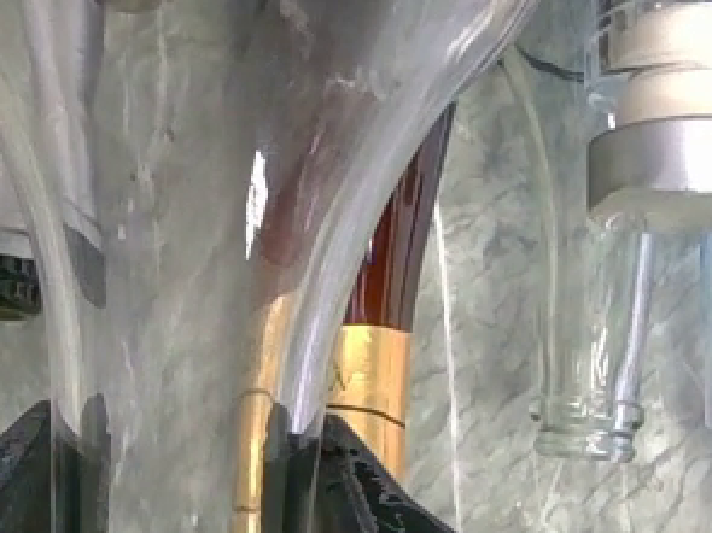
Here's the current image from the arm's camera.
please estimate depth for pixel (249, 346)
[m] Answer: 0.116 meters, roughly.
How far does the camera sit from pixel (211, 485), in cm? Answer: It's roughly 11.6 centimeters from the lens.
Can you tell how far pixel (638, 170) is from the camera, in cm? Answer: That's 17.1 centimeters.
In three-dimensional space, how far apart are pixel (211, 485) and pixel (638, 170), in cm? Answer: I'd say 9.1 centimeters.
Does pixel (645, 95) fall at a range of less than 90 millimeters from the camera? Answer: no
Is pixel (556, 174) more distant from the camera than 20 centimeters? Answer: yes
